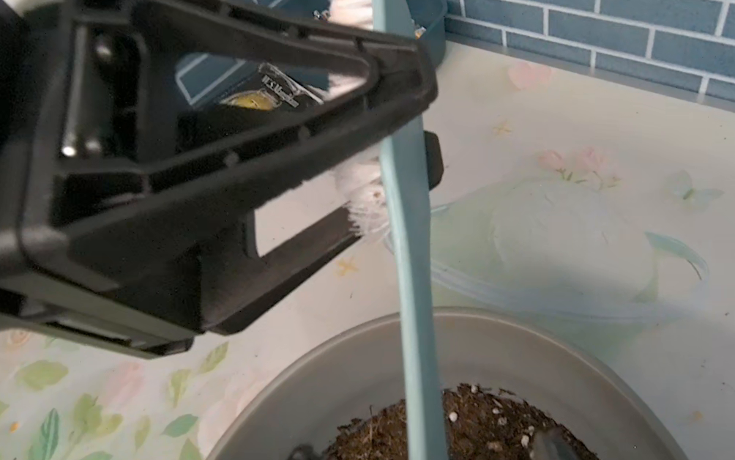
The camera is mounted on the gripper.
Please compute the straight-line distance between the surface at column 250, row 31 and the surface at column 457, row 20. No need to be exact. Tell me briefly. Close to 24 inches.
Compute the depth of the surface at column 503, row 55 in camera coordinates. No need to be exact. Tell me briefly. Around 24 inches.
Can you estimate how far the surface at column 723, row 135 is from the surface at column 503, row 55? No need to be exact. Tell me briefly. Approximately 11 inches.
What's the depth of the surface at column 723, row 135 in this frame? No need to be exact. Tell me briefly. About 18 inches.
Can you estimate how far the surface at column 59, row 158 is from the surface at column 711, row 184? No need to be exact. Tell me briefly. Just about 20 inches.
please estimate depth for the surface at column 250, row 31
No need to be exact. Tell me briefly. The camera is 4 inches from the surface at column 250, row 31.
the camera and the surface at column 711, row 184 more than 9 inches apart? yes
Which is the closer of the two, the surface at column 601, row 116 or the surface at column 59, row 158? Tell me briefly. The surface at column 59, row 158 is in front.
